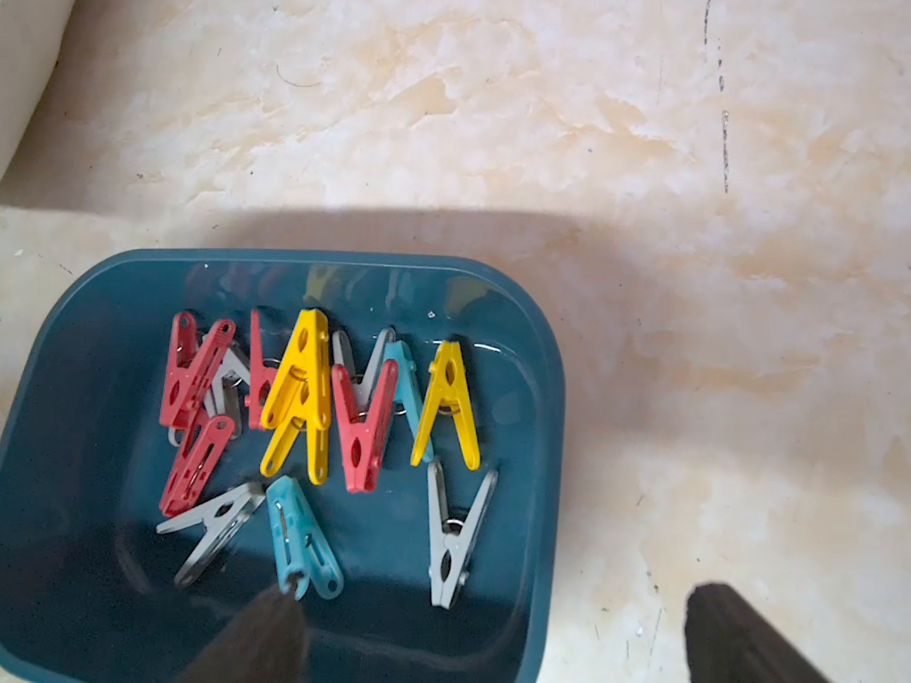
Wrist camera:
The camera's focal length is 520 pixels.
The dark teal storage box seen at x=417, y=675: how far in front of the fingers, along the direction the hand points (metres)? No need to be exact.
0.07 metres

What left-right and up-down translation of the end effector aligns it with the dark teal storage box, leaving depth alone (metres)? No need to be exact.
0.03 metres left, 0.13 metres down

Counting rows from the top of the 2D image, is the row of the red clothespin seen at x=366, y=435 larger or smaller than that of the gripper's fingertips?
smaller

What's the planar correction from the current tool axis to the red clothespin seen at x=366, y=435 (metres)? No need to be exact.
0.05 metres left, 0.05 metres down

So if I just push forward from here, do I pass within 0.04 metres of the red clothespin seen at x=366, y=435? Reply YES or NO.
NO

